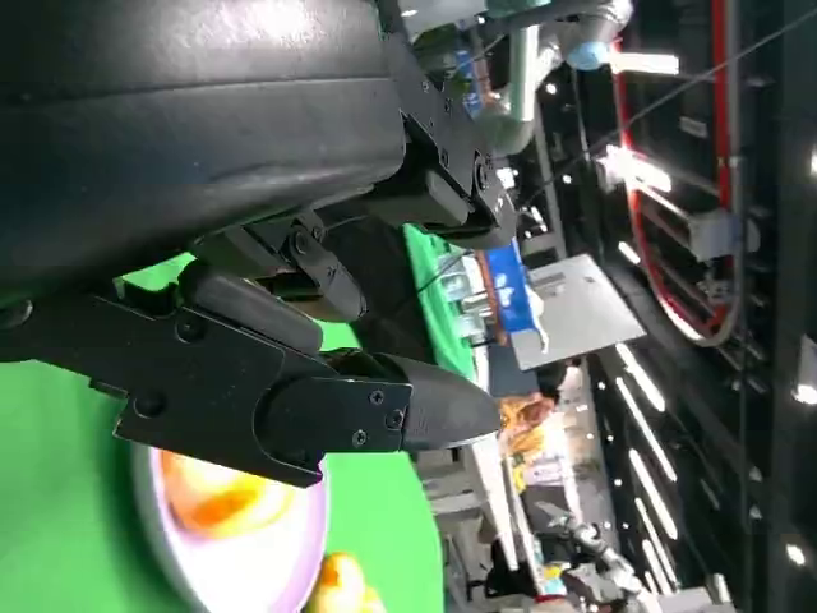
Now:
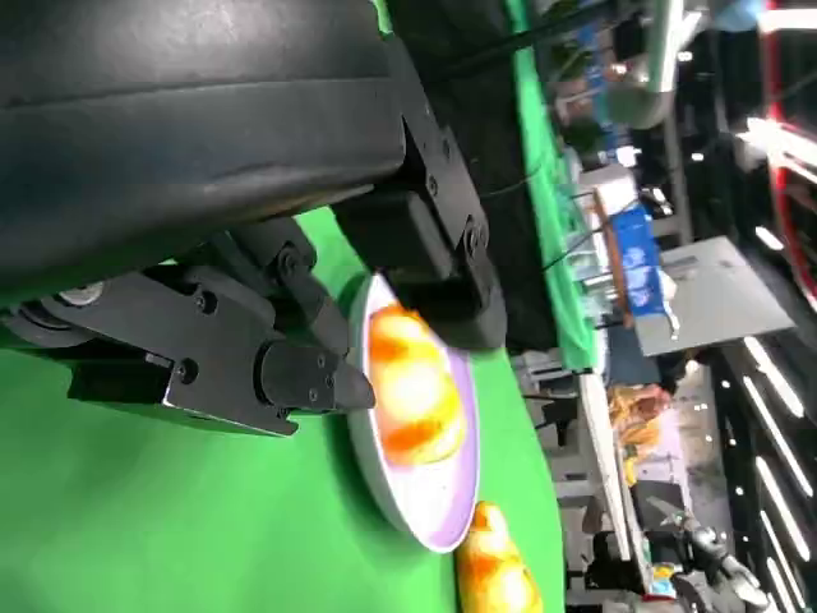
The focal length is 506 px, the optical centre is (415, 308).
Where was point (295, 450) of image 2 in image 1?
[51, 552]
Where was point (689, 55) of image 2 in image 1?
[554, 88]
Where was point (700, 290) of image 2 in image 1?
[568, 304]
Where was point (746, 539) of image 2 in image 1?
[626, 526]
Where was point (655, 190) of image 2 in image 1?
[533, 209]
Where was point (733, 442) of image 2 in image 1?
[611, 438]
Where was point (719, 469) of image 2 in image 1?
[600, 463]
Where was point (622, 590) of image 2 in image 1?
[517, 595]
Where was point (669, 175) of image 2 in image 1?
[544, 196]
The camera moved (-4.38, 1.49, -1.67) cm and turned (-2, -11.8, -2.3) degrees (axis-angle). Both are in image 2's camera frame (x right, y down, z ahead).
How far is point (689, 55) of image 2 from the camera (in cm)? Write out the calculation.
Same point in image 1: (554, 88)
Lens distortion: small
With the camera's turn undone = (554, 88) rotated by (2, 11.8, 2.3) degrees = (689, 55)
Shift in x = 689 − 689 = 0 px, too small to triangulate
Depth by eye ≈ 489.6 cm
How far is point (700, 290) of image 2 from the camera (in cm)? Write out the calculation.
Same point in image 1: (568, 304)
Lens distortion: small
With the camera's turn undone = (568, 304) rotated by (2, 11.8, 2.3) degrees = (692, 294)
Shift in x = 692 − 700 = -8 px, too small to triangulate
Depth by eye ≈ 147.0 cm
